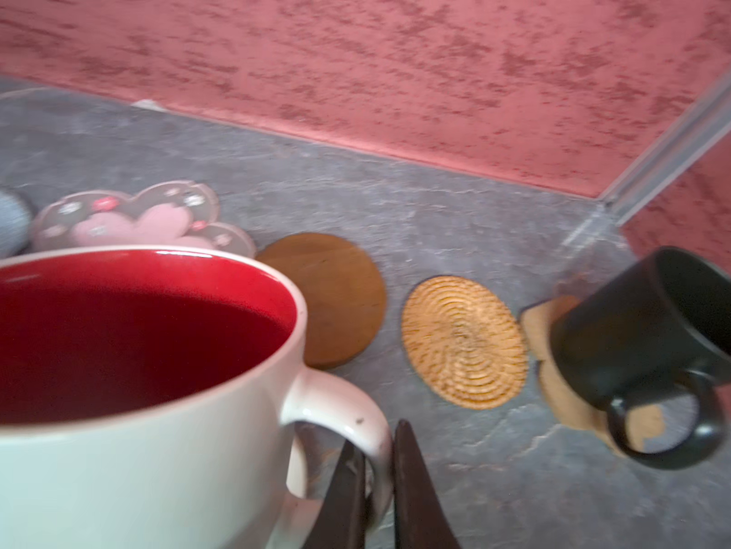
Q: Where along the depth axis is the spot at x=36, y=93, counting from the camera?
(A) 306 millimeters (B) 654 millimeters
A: (A) 306 millimeters
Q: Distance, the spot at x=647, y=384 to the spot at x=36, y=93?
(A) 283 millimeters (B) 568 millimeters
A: (B) 568 millimeters
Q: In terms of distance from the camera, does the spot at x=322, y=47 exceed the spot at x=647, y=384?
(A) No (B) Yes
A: (B) Yes
